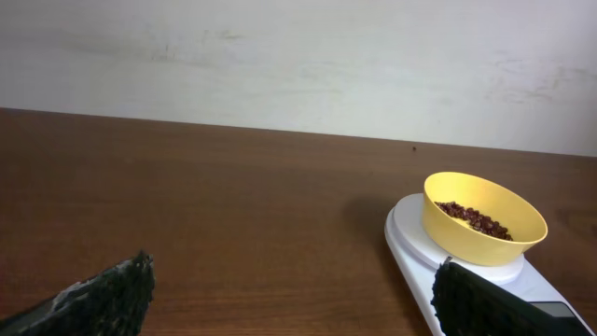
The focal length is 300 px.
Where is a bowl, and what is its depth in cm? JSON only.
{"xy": [488, 251], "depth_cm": 27.9}
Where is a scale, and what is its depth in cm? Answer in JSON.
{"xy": [420, 255], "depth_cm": 31.3}
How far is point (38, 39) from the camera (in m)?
0.504
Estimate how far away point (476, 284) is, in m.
0.079
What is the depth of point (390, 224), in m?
0.365
